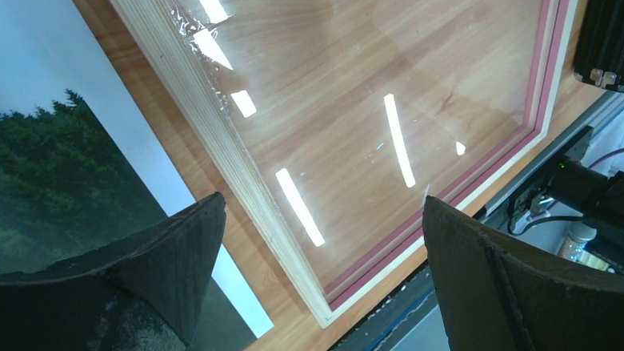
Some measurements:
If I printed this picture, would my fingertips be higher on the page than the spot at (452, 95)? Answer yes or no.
no

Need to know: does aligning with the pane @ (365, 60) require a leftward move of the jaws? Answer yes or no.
no

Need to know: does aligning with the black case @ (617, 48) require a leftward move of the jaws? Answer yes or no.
no

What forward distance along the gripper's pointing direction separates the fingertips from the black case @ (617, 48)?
23.8cm

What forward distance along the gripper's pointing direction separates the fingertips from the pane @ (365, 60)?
10.9cm

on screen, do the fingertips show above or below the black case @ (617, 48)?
below

